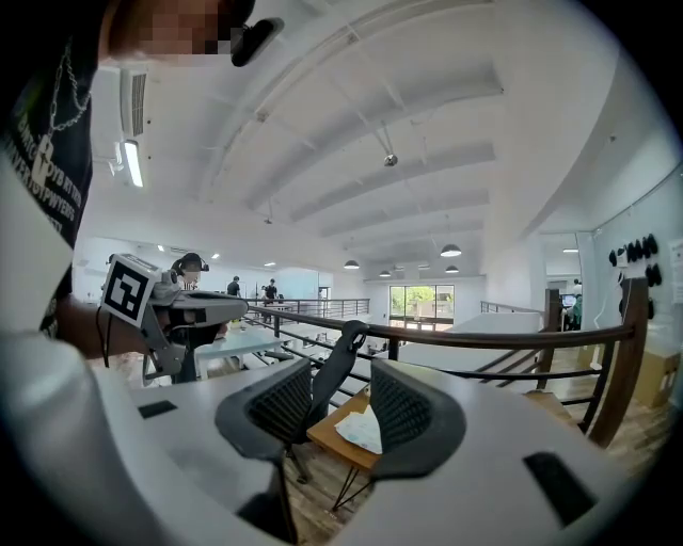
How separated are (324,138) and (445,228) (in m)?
4.466

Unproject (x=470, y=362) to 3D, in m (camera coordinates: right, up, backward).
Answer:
(1.607, -1.070, -1.569)

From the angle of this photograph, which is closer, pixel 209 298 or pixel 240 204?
pixel 209 298

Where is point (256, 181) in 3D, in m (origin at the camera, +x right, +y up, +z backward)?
(-1.856, 2.073, -2.963)

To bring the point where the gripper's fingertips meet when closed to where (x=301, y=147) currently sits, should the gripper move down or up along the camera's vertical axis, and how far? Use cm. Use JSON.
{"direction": "up", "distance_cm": 222.0}

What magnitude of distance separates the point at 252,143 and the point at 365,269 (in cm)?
526.9

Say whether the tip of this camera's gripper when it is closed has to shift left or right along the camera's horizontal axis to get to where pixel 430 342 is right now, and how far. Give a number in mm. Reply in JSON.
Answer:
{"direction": "right", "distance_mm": 503}

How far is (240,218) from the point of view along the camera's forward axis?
4.057 metres

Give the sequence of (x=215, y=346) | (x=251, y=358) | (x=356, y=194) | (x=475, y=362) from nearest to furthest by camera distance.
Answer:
(x=215, y=346) < (x=475, y=362) < (x=251, y=358) < (x=356, y=194)

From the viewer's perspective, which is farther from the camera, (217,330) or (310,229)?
(310,229)

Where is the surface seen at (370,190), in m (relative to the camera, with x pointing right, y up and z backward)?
(0.638, 1.929, -3.297)

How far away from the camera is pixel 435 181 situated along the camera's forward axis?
290.6 centimetres

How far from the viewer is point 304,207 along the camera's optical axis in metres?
4.354

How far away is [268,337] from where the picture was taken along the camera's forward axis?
1510mm

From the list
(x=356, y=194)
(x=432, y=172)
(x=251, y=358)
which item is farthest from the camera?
(x=356, y=194)

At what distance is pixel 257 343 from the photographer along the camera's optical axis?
129.6 centimetres

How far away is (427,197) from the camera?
3.527m

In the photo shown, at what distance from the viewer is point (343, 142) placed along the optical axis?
202.2cm

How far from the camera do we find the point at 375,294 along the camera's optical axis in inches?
244.36

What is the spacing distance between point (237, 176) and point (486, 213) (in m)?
6.251

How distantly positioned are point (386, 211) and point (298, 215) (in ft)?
8.685

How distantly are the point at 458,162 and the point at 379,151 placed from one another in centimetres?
148.3

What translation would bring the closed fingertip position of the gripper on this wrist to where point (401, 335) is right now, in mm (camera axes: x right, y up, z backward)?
(363, -296, -792)

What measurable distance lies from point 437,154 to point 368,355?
3.350m

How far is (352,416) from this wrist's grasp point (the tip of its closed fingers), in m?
0.613

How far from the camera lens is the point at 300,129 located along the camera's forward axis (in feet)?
6.118

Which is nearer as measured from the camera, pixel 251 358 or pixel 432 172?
pixel 251 358
